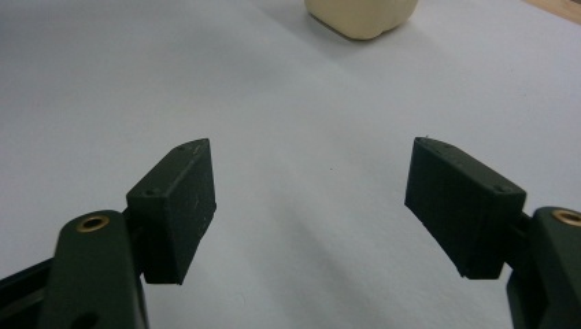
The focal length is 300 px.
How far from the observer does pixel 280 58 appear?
244 millimetres

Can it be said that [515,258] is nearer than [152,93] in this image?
Yes

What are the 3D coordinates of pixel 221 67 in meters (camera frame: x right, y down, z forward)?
(-0.054, -0.076, 0.235)

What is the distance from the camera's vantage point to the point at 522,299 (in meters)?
0.067

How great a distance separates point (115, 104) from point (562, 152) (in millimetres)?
306

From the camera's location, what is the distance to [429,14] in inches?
11.49

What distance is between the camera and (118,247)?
61 millimetres

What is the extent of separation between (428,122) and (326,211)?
103 mm

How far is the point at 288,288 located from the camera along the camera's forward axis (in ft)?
0.466

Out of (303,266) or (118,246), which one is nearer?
(118,246)

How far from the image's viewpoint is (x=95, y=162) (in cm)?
18.1

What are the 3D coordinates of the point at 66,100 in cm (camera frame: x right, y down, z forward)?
(-16.0, -4.5, 21.1)

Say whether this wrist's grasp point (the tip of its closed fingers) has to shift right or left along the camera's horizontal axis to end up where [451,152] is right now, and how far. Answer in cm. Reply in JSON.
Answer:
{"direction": "right", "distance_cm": 4.0}

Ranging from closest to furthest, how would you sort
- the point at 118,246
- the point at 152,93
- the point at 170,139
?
1. the point at 118,246
2. the point at 170,139
3. the point at 152,93

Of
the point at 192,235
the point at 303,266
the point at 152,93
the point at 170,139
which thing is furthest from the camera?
the point at 152,93

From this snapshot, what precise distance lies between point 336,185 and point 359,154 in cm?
2.9

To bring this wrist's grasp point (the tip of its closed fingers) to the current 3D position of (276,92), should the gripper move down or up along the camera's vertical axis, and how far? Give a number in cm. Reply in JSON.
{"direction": "up", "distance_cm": 6.0}

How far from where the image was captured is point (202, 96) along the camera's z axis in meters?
0.216

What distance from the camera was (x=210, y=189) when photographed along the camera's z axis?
0.327ft

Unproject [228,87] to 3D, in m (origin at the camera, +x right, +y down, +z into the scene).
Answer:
(-0.046, -0.058, 0.223)

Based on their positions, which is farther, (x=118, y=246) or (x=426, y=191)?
(x=426, y=191)

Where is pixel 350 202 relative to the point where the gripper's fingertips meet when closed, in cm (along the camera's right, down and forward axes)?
(2.5, 1.5, 5.8)

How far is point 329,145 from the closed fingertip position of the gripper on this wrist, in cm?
8.5

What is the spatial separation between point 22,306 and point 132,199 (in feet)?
0.091

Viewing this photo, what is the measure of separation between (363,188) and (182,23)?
22.1cm

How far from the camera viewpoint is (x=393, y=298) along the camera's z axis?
140 mm

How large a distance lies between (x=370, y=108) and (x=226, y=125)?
0.335ft
